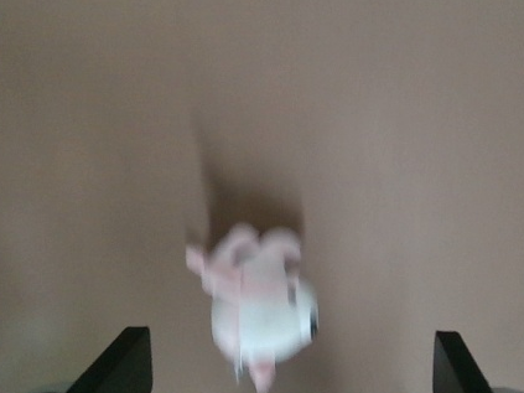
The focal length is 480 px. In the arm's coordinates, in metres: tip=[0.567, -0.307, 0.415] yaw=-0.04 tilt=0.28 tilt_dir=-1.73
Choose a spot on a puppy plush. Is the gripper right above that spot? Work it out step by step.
Puppy plush: pixel (257, 309)
Going straight down, the gripper lands at: (324, 106)
Error right in the picture ≈ -0.069 m
Error up in the picture ≈ -0.178 m
Picture right, in the arm's axes = (cos(yaw), sin(yaw)) = (cos(-0.04), sin(-0.04)) = (0.999, -0.040)
Picture up, in the arm's axes = (-sin(yaw), cos(yaw)) = (0.040, 0.999)
Move = error right × picture right + error up × picture up = -0.069 × (0.999, -0.040) + (-0.178) × (0.040, 0.999) = (-0.076, -0.175) m
New position = tip + move = (0.567, -0.307) + (-0.076, -0.175) = (0.491, -0.482) m
Distance to move = √((-0.076)² + (-0.175)²) = 0.191 m
Lined up (within 0.02 m)? 0.191 ≥ 0.02, so no
